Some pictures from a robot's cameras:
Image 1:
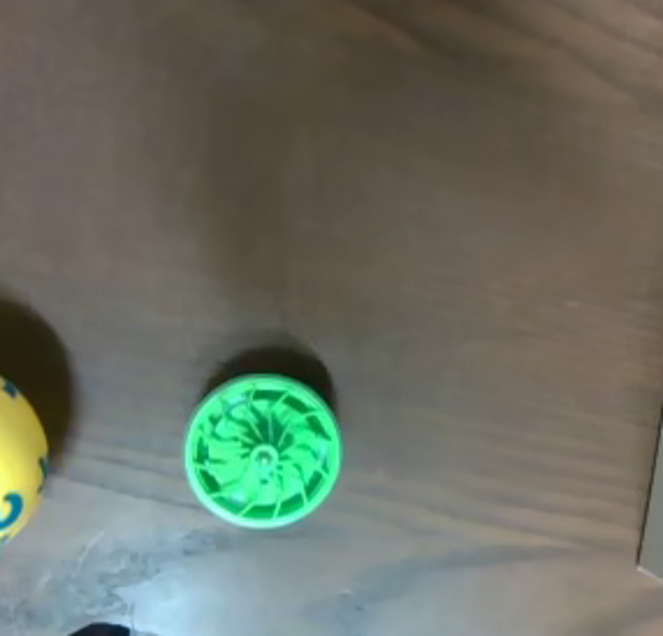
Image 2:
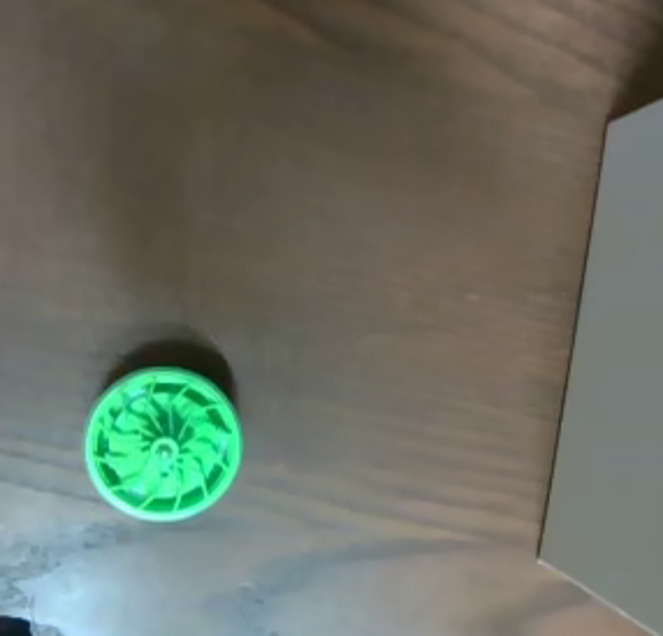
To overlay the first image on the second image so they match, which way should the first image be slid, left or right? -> Left
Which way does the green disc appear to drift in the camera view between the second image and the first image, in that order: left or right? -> Right
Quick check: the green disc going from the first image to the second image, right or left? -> Left
